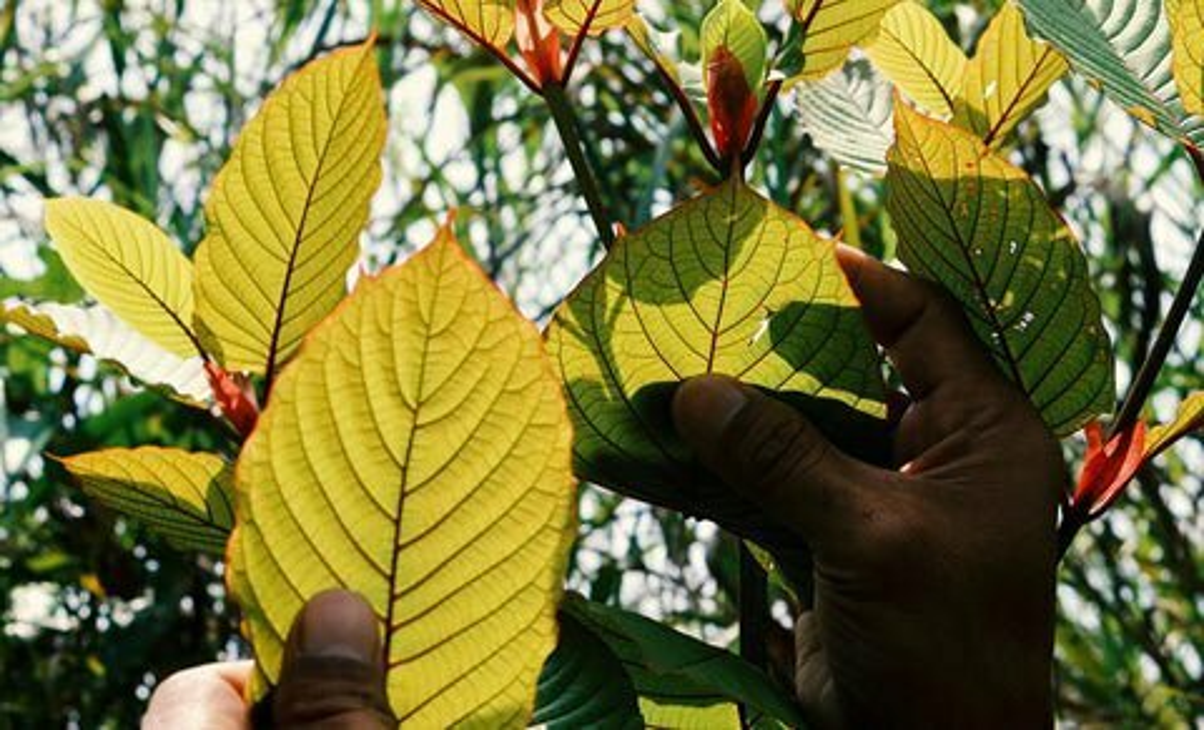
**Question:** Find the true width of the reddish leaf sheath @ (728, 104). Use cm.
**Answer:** Looks like 1.5 cm.

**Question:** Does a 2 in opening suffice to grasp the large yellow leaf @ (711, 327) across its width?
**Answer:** no

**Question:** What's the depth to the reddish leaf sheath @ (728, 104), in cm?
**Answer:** 78.7 cm, roughly.

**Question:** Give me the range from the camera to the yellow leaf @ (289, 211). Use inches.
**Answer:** 28.2 in, roughly.

